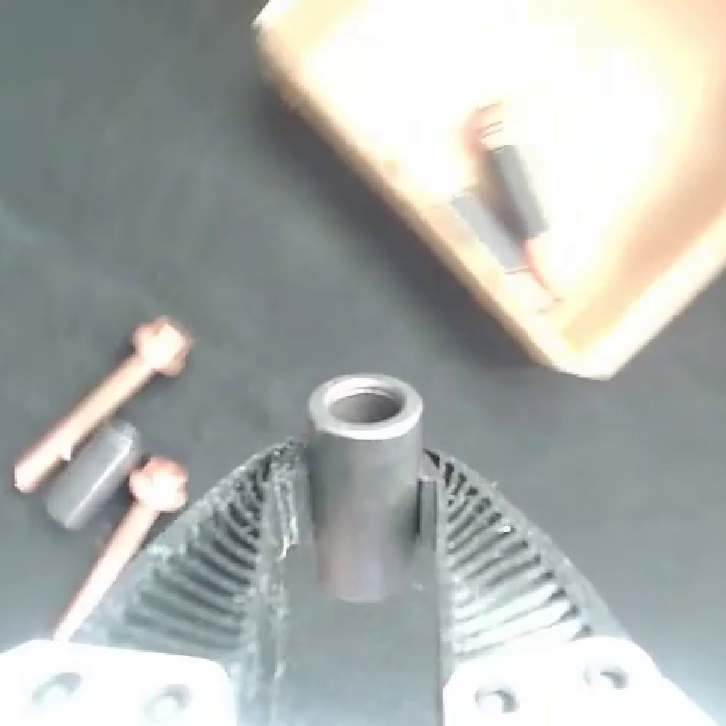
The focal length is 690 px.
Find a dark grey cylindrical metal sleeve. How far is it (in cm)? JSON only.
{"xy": [365, 522], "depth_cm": 11.9}
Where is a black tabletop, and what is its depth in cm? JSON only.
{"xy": [52, 152], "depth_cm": 25.2}
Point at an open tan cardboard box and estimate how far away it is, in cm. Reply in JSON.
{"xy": [723, 212], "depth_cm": 24.0}
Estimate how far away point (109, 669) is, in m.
0.076
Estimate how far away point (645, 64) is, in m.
0.270
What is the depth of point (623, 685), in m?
0.076
